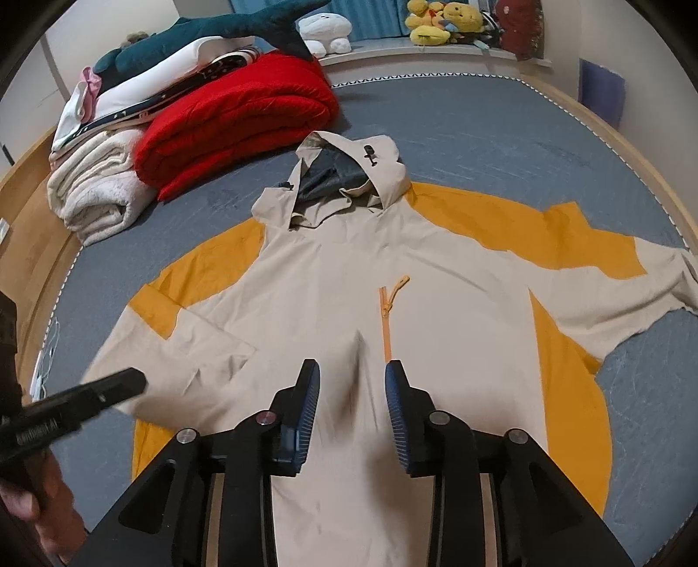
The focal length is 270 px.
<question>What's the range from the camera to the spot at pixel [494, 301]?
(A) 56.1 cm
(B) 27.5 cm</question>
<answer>(B)</answer>
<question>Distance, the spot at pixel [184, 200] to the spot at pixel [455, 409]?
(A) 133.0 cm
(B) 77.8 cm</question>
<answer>(B)</answer>
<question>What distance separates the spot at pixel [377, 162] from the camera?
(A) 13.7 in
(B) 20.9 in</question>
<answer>(A)</answer>
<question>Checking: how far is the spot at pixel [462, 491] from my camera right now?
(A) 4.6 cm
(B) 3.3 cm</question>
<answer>(A)</answer>
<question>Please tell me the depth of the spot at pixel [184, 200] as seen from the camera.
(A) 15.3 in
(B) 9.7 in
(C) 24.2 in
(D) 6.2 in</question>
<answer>(C)</answer>
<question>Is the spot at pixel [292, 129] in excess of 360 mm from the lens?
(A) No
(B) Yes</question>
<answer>(B)</answer>
